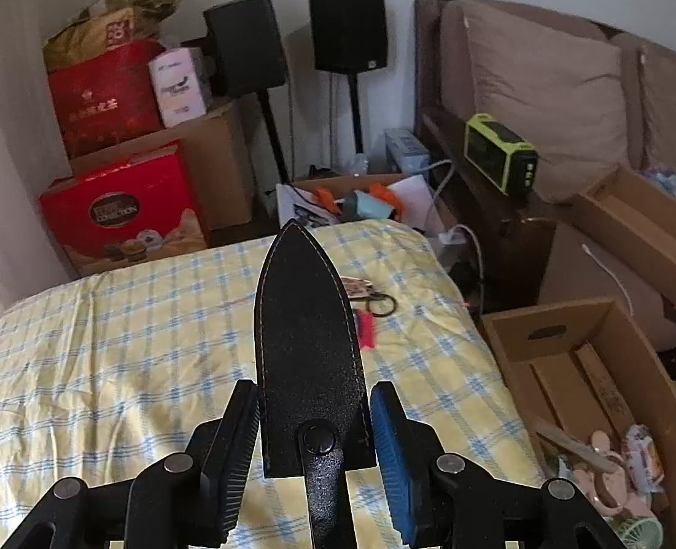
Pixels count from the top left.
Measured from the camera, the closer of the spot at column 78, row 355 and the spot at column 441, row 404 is the spot at column 441, row 404.
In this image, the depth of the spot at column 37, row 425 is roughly 10.2 inches.
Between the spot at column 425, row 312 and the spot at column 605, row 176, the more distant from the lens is the spot at column 605, row 176.
